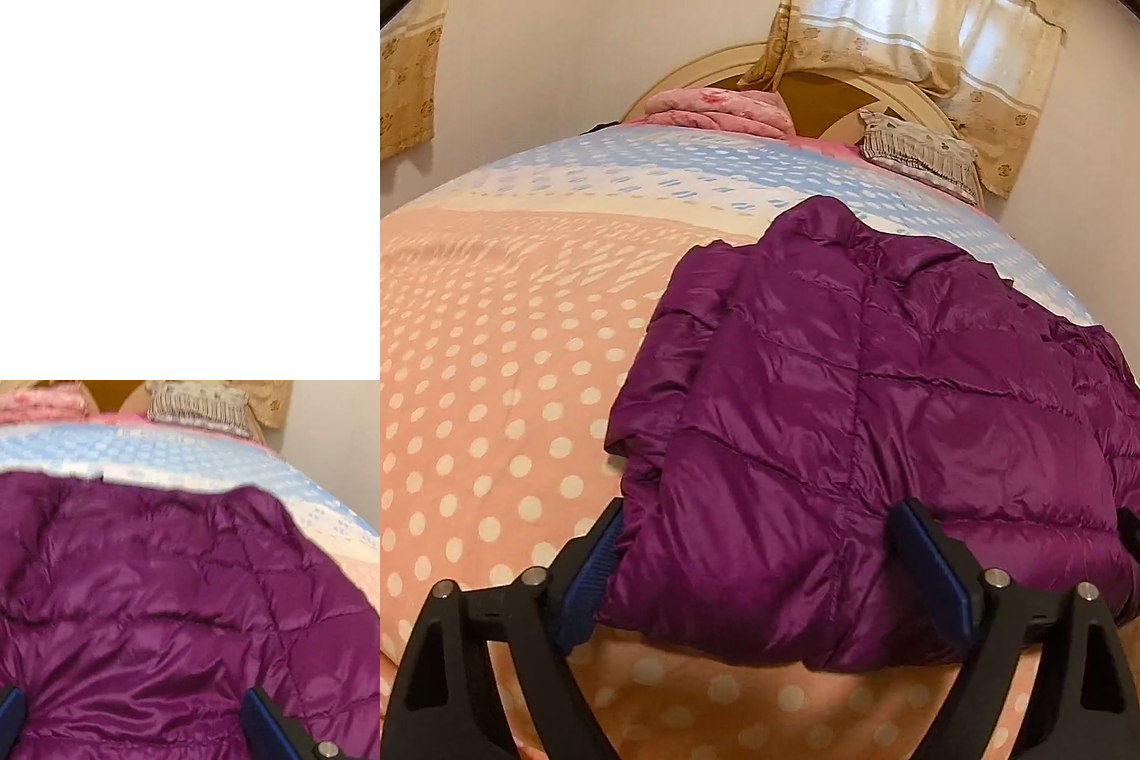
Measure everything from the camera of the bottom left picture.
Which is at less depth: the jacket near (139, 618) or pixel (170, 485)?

The jacket near (139, 618), it seems.

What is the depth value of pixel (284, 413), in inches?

Roughly 63.1in from the viewpoint.

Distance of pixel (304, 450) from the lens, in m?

About 1.752m.

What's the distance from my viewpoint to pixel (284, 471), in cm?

Close to 80.7cm.

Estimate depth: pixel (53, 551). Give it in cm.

15.9cm.

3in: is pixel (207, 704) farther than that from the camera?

Yep

